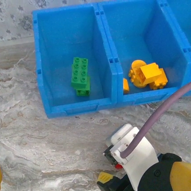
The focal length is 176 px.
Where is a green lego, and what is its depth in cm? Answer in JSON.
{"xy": [80, 76], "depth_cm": 36.4}
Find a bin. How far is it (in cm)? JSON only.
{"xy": [71, 107], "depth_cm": 36.8}
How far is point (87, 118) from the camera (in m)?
0.418
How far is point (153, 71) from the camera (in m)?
0.386
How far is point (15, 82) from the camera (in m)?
0.459
